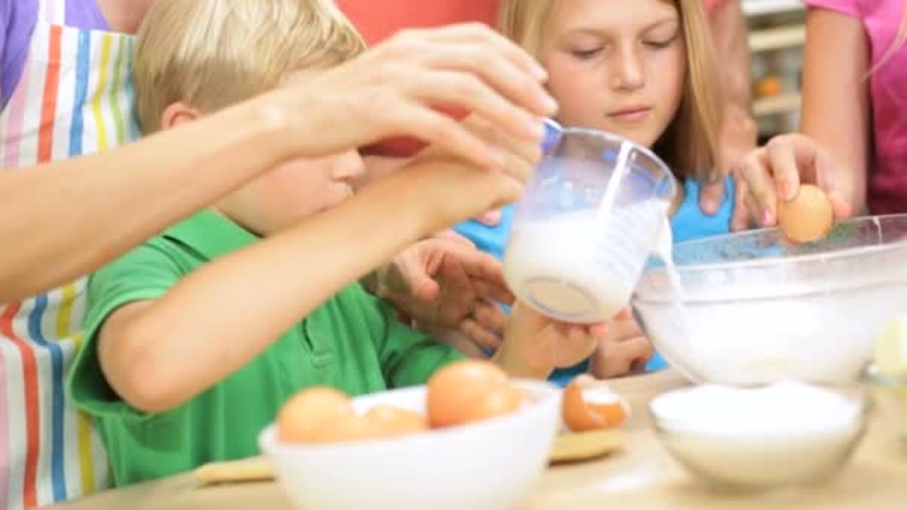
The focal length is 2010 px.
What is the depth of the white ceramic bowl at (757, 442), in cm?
125.4
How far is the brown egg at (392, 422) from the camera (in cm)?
121.1
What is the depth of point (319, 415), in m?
1.22
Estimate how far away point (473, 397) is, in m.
1.24
